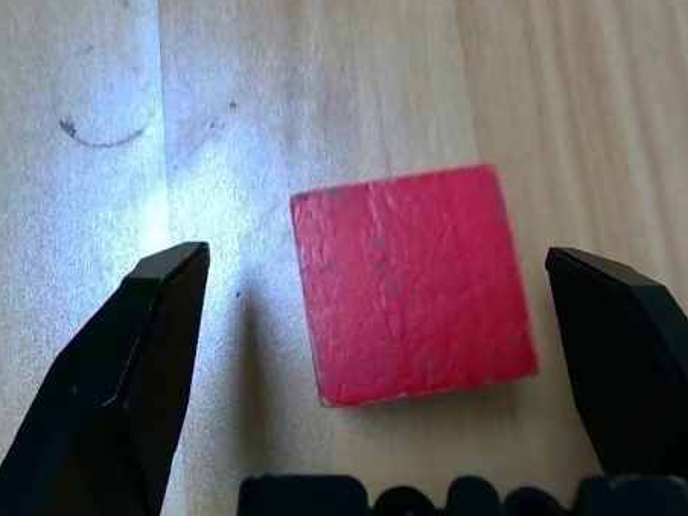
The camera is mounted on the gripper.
> which of pixel <204, 119> and the red block at pixel <411, 280> does the camera see from farther away
Pixel <204, 119>.
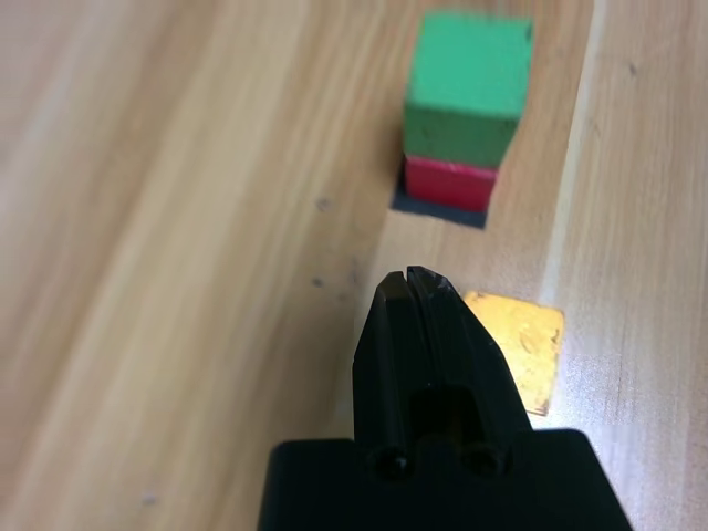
> which of pixel <591, 189> and pixel <534, 336> does the camera see from farther away
Pixel <591, 189>.
